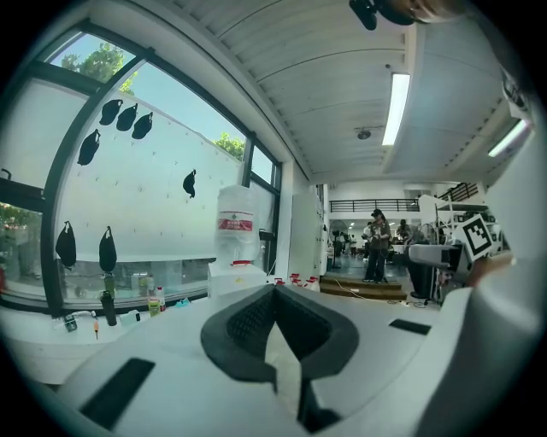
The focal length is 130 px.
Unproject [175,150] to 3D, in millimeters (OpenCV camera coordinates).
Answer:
(-896, -642, 952)

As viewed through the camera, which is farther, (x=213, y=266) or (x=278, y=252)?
(x=278, y=252)

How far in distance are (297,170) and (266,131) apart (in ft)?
3.717

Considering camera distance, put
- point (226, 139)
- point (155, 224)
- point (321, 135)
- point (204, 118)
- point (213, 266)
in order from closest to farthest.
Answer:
1. point (213, 266)
2. point (155, 224)
3. point (204, 118)
4. point (226, 139)
5. point (321, 135)

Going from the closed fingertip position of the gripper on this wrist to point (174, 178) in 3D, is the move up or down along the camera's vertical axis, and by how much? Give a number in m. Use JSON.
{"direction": "up", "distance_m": 0.421}

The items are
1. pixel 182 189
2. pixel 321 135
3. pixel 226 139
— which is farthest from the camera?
pixel 321 135

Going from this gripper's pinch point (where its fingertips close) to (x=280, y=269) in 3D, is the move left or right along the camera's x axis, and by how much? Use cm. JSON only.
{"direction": "right", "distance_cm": 15.1}

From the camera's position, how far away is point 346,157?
2525mm

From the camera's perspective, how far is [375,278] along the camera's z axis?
2372 millimetres

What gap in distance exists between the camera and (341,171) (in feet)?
9.930

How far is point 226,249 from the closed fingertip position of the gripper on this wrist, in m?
0.618

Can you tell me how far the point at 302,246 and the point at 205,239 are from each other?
4.962 feet

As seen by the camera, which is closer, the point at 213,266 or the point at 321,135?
the point at 213,266

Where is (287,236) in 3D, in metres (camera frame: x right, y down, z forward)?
(0.279, 0.314, 2.282)

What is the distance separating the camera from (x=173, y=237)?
3.192 feet

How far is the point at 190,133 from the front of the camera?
1.054 m

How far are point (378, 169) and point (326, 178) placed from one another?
134.0cm

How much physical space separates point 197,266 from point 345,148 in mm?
3206

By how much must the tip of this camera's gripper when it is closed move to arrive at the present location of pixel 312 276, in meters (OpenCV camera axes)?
(0.661, 0.890, 1.878)

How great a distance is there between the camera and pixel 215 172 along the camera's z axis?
1.362 metres

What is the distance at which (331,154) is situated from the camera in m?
2.529

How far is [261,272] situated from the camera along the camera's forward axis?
0.710m

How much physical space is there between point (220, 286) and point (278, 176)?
2356 millimetres

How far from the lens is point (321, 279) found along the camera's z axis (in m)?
2.688

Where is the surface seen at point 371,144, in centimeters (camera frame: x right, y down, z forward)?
(196.2, -148.2, 196.7)

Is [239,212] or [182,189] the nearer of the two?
[239,212]

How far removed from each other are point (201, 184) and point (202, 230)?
0.468 meters
